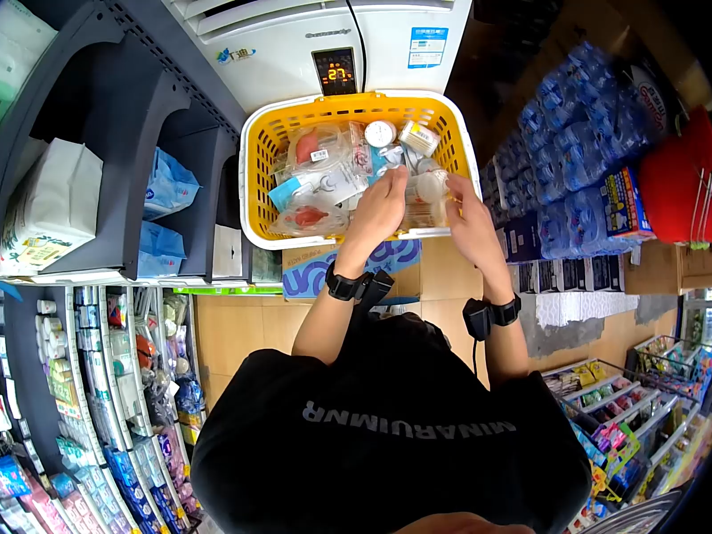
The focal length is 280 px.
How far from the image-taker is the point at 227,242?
0.537 metres

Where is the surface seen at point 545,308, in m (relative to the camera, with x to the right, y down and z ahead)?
(1.423, 0.306, 1.679)

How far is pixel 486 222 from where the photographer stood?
356 millimetres

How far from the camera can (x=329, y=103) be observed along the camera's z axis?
476mm

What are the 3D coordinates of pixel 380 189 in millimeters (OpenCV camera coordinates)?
(36, -110, 381)

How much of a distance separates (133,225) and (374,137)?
449 millimetres

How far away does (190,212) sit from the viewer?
39.6 centimetres

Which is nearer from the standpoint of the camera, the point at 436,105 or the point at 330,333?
the point at 330,333

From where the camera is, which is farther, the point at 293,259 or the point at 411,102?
the point at 293,259

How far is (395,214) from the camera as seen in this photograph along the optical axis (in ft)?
1.192

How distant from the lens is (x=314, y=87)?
44.4 centimetres

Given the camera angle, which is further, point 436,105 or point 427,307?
point 427,307

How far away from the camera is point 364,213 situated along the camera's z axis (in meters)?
0.373

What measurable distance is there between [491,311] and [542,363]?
1796mm

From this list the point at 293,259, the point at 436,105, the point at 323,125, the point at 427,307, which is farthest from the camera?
the point at 427,307

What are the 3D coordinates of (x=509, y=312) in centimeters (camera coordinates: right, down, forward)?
(22.7, 6.6, 35.6)

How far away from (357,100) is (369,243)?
12.45 inches

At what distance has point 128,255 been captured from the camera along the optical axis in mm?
219

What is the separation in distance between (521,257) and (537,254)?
16.0cm

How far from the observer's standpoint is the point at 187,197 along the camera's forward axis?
38.1cm

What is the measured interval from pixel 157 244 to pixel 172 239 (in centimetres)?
3.2

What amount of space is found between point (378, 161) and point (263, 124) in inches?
9.91

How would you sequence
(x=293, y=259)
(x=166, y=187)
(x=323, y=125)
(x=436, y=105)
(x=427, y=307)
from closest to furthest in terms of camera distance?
(x=166, y=187) → (x=436, y=105) → (x=323, y=125) → (x=293, y=259) → (x=427, y=307)
